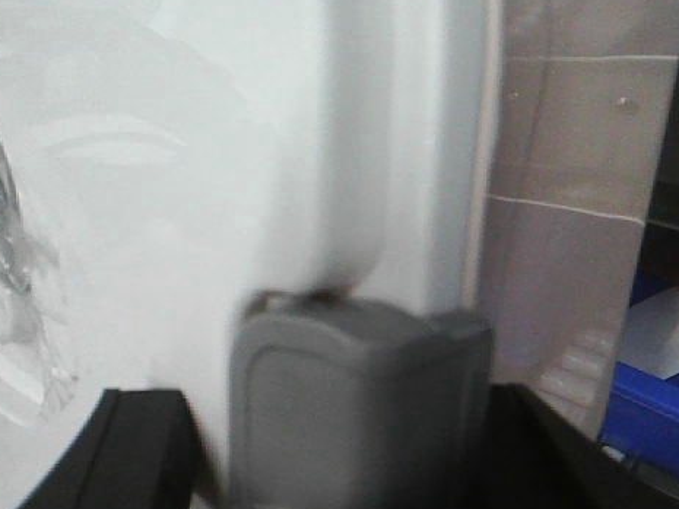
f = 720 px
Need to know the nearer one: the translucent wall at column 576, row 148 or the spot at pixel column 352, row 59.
the spot at pixel column 352, row 59
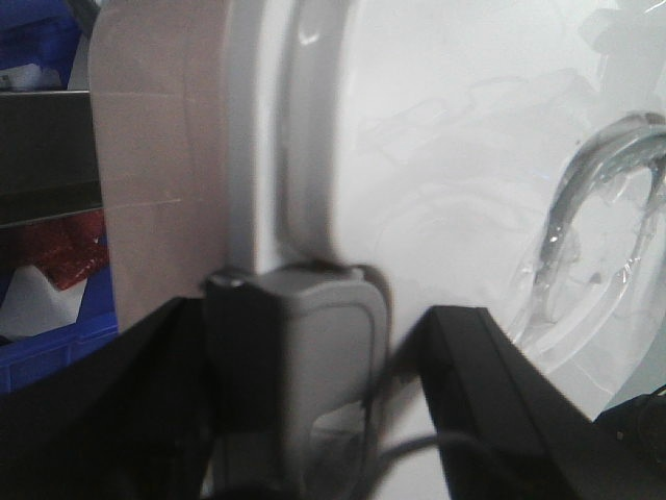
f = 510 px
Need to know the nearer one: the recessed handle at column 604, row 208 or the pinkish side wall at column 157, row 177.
the pinkish side wall
